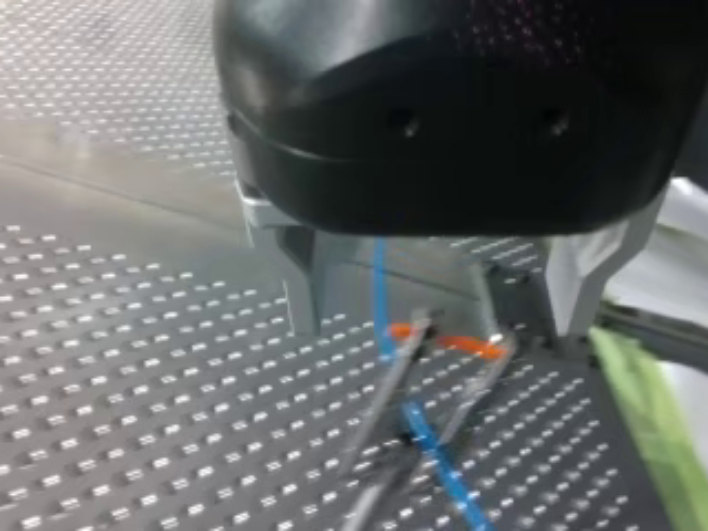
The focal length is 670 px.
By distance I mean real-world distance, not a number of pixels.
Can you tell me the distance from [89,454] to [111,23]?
529 mm

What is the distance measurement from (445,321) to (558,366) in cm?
8.9

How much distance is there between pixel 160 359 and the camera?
360 mm

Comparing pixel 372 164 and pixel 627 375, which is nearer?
pixel 372 164

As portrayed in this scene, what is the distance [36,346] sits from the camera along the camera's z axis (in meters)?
0.341

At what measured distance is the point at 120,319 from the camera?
374 millimetres

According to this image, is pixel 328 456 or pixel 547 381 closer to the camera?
pixel 328 456

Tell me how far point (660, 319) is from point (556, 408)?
217 mm

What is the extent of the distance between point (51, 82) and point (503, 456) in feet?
1.485

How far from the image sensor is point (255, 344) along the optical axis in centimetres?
39.3

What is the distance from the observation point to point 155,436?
0.320 m

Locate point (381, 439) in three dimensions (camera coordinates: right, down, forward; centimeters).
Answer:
(0.8, 5.1, 19.6)

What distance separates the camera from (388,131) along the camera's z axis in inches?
3.11

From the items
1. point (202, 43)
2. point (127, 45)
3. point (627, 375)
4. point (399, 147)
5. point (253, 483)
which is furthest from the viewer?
point (202, 43)

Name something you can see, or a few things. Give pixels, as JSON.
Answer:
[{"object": "fork clip", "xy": [445, 344]}]

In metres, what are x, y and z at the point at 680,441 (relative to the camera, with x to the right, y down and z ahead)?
(0.227, 0.122, 0.454)

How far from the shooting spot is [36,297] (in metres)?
0.367

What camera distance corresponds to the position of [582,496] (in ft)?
1.245
